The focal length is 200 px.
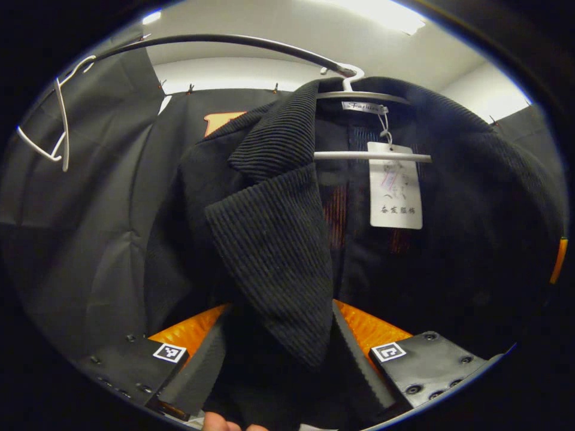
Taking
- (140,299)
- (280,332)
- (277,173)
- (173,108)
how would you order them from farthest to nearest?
(173,108), (140,299), (277,173), (280,332)

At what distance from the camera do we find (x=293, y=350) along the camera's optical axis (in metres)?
0.084

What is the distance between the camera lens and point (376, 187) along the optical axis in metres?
0.150

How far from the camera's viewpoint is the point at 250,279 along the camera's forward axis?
0.093 metres

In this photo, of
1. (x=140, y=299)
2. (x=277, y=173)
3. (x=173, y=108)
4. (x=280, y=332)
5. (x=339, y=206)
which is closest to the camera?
(x=280, y=332)

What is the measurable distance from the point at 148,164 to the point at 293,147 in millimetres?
924

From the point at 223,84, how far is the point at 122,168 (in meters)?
0.822

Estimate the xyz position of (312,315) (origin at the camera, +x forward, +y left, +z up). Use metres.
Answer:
(0.095, -0.015, -0.065)

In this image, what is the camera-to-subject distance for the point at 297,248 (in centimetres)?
10.5

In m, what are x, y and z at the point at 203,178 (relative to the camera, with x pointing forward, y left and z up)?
(0.159, 0.076, 0.039)

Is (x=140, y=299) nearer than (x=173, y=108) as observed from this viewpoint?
Yes

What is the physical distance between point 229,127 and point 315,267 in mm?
179

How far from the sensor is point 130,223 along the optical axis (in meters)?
0.646

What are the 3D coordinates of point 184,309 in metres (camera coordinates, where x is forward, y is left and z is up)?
(0.127, 0.087, -0.091)

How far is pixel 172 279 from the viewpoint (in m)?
0.137

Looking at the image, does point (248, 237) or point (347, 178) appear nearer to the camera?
point (248, 237)

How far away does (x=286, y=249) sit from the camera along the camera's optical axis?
10.3 centimetres

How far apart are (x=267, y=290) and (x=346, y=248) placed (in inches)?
3.35

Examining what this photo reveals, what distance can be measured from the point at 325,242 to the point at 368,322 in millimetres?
68

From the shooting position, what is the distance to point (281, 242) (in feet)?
0.337

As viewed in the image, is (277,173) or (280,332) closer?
(280,332)

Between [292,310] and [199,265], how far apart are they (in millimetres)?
91

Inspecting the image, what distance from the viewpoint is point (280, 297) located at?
93 mm
